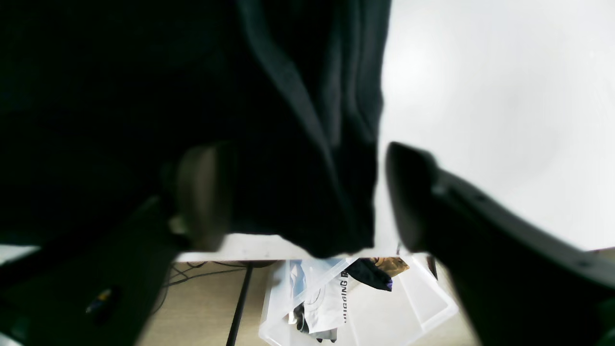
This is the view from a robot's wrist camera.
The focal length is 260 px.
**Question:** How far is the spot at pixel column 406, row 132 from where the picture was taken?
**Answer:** It's about 0.146 m away.

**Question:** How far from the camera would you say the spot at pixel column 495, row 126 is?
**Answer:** I'd estimate 0.147 m.

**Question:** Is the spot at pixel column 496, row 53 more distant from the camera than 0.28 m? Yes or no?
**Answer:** No

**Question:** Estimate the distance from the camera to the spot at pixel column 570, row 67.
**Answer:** Somewhere near 0.137 m.

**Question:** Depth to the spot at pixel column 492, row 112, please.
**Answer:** It's 0.144 m away.

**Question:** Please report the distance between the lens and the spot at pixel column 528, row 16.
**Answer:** Estimated at 0.127 m.

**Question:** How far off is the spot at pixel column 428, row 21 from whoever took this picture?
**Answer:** 0.126 m, roughly.

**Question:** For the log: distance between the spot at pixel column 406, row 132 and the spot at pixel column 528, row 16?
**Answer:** Straight line: 0.079 m.

